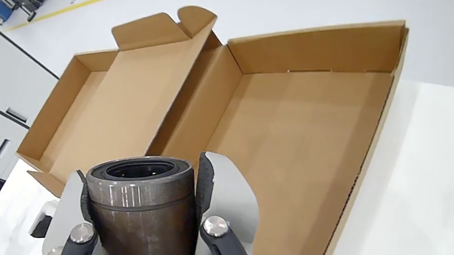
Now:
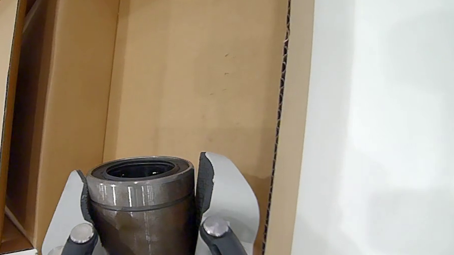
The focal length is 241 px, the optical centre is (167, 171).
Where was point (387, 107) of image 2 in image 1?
[397, 225]
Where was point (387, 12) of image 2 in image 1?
[413, 172]
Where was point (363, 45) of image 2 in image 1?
[393, 185]
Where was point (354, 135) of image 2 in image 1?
[373, 234]
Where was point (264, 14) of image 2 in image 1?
[339, 142]
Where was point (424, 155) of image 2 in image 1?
out of view
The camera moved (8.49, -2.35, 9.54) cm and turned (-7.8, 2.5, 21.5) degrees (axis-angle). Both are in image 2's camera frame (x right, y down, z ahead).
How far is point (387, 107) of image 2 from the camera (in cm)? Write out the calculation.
In image 1: (397, 225)
Lens distortion: too large to triangulate
Depth by eye ≈ 12.8 cm
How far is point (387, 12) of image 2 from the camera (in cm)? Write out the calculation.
In image 1: (413, 172)
Lens distortion: too large to triangulate
Depth by eye ≈ 12.6 cm
